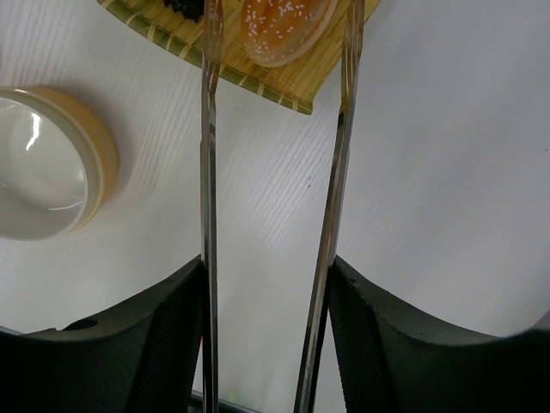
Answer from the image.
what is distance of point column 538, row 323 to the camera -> Approximately 39.3 centimeters.
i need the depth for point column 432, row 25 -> Approximately 26.3 centimeters.
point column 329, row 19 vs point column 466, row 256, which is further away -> Point column 466, row 256.
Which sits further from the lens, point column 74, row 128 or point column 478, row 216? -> Point column 478, row 216.
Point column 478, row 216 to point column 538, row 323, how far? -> Approximately 17.6 centimeters.
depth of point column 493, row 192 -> Approximately 32.4 centimeters.
